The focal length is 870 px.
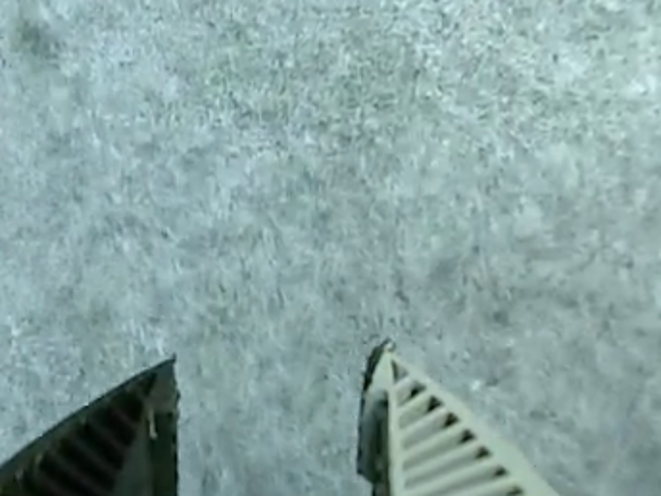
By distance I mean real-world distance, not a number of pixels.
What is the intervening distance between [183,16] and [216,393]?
77 millimetres

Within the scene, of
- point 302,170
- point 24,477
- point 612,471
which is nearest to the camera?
point 24,477

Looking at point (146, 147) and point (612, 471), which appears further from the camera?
point (146, 147)

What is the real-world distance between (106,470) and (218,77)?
89 millimetres

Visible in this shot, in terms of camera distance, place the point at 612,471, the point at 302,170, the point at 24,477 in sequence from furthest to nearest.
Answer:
the point at 302,170, the point at 612,471, the point at 24,477

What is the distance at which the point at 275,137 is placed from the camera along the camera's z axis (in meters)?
0.165

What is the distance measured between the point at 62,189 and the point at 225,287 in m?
0.040

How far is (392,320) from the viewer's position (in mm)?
152

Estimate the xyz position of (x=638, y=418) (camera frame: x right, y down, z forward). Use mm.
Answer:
(48, 27, 144)

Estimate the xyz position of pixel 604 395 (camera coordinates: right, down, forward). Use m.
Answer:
(0.043, 0.024, 0.146)

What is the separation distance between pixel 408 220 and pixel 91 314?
2.39 inches

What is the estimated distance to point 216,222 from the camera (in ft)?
0.528

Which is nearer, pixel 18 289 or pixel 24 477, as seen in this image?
pixel 24 477

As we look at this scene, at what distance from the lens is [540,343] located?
14.9 cm

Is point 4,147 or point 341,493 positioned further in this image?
point 4,147

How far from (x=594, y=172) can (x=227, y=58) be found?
0.071m

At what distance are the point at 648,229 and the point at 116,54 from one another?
105mm

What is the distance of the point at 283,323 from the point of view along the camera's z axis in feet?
0.505

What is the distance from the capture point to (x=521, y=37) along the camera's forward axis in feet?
0.543

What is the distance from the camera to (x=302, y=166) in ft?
0.533

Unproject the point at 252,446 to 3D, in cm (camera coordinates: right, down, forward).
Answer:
(-1.3, 3.4, 14.8)

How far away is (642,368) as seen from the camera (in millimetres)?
146

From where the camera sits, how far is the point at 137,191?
0.539 feet
